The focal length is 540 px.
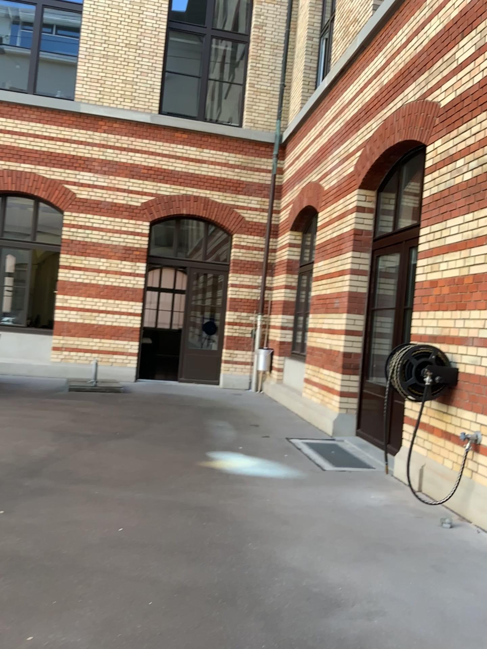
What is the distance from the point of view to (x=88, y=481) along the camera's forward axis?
13.9 feet

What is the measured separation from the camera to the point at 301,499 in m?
4.18

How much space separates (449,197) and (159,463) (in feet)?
11.2

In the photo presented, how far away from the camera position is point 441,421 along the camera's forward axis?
4531mm

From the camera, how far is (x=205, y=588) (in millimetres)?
2727

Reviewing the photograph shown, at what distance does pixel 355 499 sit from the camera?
4254 millimetres

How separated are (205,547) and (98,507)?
95 cm

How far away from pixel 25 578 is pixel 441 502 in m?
3.03

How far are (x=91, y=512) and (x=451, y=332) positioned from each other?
10.2ft

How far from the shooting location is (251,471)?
4.87 m

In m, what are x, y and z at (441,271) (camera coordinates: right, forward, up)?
(1.68, 4.65, 0.44)

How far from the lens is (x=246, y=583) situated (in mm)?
2805

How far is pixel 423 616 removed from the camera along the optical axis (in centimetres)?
259

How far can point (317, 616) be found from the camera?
2.55m

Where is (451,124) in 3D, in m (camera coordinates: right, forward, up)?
(1.80, 4.73, 1.73)

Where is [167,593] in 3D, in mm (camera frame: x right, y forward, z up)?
(-376, 2650, -1320)

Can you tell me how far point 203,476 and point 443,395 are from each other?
2134 mm
